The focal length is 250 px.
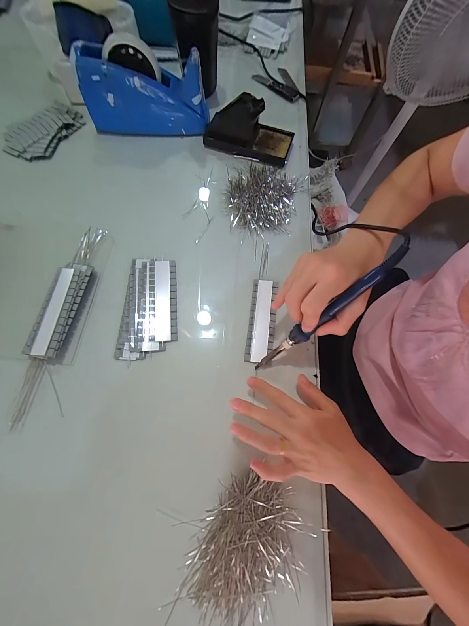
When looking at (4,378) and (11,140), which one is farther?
(11,140)

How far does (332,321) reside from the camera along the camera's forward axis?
27.5 centimetres

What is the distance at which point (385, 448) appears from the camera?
39.4 cm

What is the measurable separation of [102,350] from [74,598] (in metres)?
0.27

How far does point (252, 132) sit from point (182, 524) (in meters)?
0.63

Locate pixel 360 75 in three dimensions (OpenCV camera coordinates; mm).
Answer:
(709, -1336, 1387)

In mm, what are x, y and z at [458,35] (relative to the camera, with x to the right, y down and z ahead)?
(519, -644, 572)

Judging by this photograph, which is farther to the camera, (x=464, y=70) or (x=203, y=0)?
(x=464, y=70)

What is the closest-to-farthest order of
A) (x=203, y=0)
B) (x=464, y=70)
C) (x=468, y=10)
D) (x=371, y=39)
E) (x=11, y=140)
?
(x=203, y=0) < (x=11, y=140) < (x=468, y=10) < (x=464, y=70) < (x=371, y=39)

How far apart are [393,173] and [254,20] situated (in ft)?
2.00

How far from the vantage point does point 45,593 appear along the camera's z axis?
260mm

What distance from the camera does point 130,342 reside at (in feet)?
1.11

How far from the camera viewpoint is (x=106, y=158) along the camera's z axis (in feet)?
1.48

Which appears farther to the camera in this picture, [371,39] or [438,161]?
[371,39]

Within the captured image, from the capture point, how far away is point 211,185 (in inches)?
17.47

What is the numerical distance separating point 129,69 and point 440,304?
56.2cm

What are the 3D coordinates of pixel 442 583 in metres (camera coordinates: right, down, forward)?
(0.205, 0.266, 0.243)

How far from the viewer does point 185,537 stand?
27.5cm

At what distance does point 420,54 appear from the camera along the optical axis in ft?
1.97

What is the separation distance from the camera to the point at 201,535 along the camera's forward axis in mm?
275

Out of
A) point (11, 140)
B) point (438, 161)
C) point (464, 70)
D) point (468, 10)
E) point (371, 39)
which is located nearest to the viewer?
point (438, 161)

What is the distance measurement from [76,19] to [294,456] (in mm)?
728

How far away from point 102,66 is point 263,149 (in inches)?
11.10
